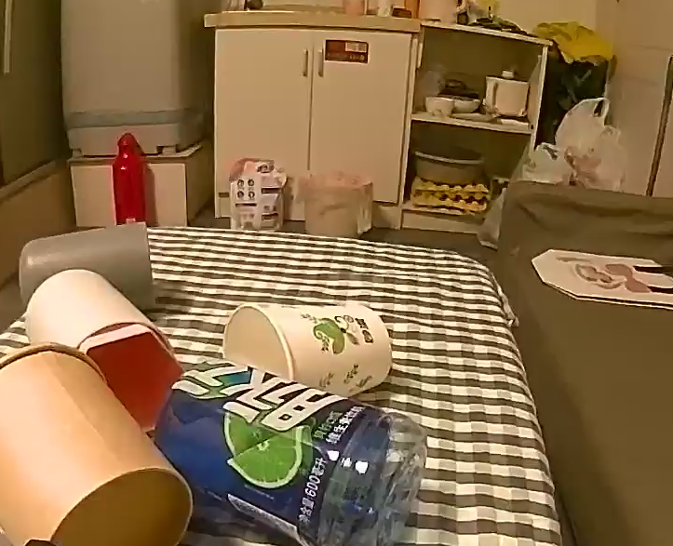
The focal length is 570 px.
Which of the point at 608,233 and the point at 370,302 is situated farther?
the point at 608,233

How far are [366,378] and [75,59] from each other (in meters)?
2.004

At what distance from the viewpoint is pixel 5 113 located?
1.616m

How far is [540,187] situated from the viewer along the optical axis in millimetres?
1217

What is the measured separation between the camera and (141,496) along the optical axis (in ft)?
0.642

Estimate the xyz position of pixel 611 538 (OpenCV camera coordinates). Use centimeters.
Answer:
(31.9, 28.7, 54.9)

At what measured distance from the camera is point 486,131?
2.195 m

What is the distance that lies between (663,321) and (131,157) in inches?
67.15

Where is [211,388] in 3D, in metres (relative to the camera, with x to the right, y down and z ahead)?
(-0.055, 0.050, 0.245)

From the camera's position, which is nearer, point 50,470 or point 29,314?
point 50,470

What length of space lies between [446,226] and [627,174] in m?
0.725

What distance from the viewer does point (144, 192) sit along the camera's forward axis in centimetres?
197.9

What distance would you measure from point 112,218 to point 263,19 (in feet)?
3.053

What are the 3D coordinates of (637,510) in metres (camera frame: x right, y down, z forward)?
(0.338, 0.246, 0.532)

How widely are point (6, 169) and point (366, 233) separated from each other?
50.56 inches

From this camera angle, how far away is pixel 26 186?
1.775m

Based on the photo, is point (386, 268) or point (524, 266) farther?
point (524, 266)

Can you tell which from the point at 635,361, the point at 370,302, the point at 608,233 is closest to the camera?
the point at 370,302

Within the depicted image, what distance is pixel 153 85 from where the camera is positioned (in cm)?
190.2

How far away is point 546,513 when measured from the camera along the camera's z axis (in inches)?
10.47

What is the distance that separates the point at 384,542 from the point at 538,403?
695 millimetres

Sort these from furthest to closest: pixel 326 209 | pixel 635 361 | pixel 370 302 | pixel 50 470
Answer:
pixel 326 209 > pixel 635 361 > pixel 370 302 > pixel 50 470

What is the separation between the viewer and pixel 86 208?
208.2 cm
